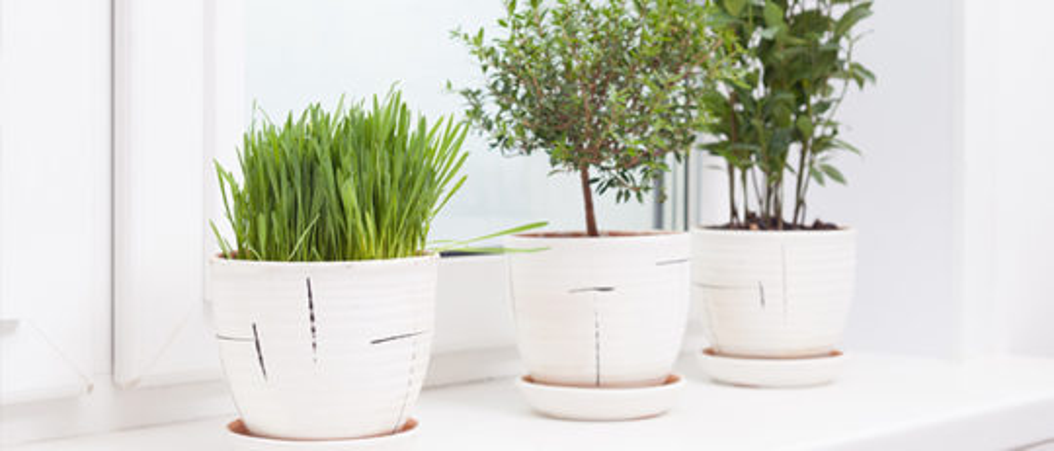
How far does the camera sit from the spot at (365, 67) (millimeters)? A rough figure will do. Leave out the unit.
1280
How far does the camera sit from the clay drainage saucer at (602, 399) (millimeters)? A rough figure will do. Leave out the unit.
1154
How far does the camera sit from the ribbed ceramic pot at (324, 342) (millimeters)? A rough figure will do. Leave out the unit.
965
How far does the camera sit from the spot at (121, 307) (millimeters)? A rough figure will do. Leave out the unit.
1104
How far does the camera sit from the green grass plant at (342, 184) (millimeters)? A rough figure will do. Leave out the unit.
977
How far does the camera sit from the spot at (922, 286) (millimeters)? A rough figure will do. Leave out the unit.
1574
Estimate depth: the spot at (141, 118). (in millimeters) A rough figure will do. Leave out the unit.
1103
